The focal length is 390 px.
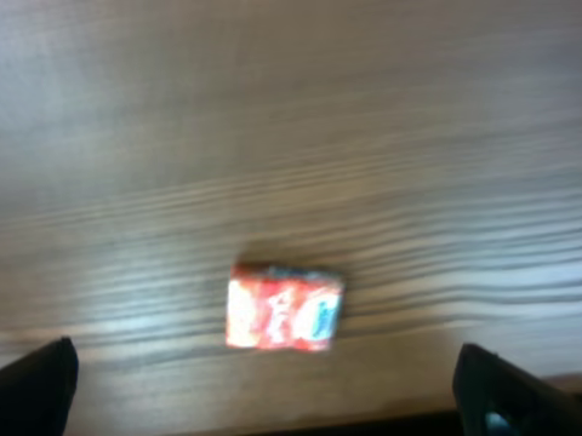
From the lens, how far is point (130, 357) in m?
0.30

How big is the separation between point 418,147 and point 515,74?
70 mm

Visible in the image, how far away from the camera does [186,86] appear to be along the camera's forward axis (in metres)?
0.24

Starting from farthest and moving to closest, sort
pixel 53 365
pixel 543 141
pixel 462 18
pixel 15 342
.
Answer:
pixel 15 342, pixel 543 141, pixel 462 18, pixel 53 365

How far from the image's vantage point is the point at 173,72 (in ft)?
0.78

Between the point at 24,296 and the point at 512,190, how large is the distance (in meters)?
0.36

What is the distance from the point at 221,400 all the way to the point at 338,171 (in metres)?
0.21

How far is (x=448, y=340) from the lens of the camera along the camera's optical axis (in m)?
0.31

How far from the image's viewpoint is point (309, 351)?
1.012 feet

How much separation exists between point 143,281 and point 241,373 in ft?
0.35

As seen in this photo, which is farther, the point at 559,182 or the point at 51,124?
the point at 559,182

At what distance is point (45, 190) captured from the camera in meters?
0.26

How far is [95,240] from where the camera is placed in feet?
0.89

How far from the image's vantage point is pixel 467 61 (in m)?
0.24

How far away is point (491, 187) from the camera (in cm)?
26.9

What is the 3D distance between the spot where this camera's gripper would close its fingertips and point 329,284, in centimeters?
17.5

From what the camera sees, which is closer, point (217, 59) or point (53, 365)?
point (53, 365)

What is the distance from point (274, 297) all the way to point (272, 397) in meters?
0.12

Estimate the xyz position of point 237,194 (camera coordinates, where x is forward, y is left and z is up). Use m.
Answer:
(0.265, 0.037, 0.016)

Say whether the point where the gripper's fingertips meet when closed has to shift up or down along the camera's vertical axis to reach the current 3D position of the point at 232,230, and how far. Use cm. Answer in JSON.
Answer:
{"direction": "up", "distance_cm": 2.6}

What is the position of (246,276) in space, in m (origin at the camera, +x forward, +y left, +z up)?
(0.259, 0.030, -0.039)

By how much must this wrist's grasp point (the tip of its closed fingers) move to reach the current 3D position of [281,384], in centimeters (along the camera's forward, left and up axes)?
(22.3, 0.1, -10.0)

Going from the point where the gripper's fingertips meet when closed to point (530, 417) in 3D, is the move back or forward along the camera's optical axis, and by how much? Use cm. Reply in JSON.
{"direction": "back", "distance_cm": 2.3}

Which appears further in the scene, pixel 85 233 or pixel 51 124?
pixel 85 233

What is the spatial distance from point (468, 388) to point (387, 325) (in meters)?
0.22

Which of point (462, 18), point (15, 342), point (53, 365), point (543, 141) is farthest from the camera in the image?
point (15, 342)

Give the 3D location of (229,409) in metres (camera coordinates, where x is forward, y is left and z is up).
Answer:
(0.325, 0.051, -0.161)
